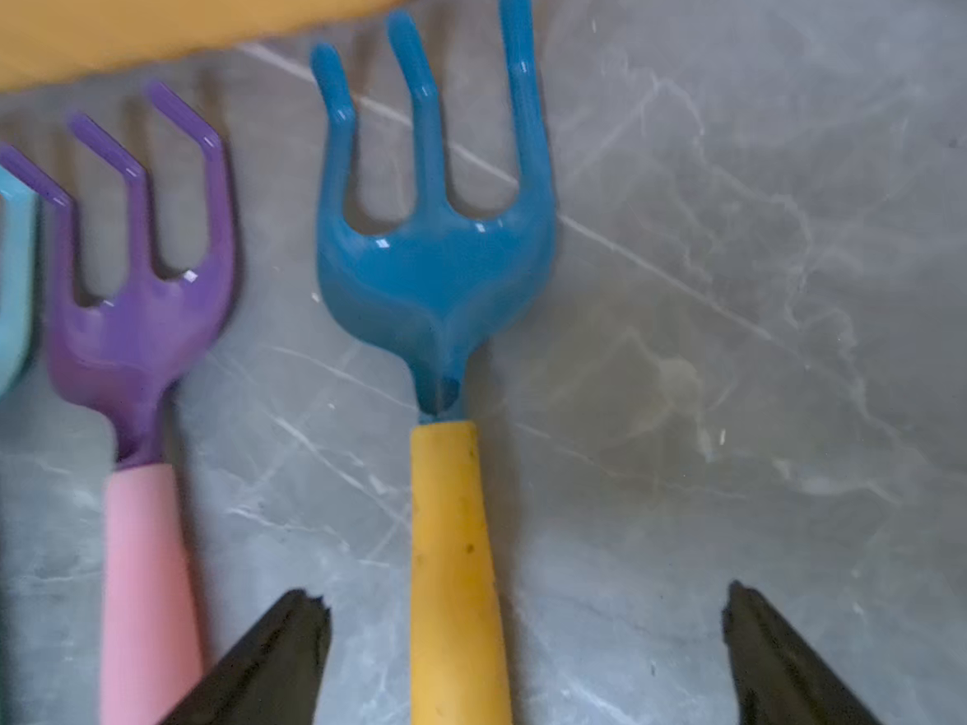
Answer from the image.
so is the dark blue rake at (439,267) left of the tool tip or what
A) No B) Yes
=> B) Yes
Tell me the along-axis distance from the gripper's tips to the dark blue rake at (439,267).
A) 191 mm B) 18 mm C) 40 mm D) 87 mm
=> D) 87 mm
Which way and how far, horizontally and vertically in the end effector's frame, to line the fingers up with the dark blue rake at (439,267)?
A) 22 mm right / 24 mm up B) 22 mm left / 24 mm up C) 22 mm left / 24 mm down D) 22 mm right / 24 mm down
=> B) 22 mm left / 24 mm up
